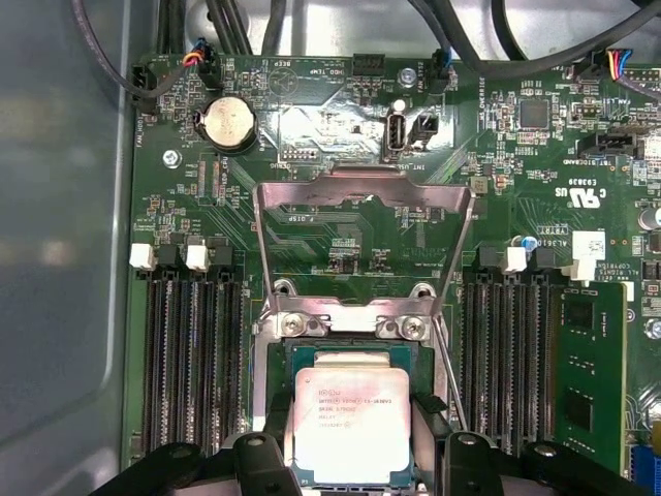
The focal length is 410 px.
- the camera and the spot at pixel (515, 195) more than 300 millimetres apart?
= No.
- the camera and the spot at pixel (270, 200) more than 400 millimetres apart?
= No.
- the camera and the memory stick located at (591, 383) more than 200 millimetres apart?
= No.
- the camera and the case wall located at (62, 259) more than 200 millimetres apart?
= No.
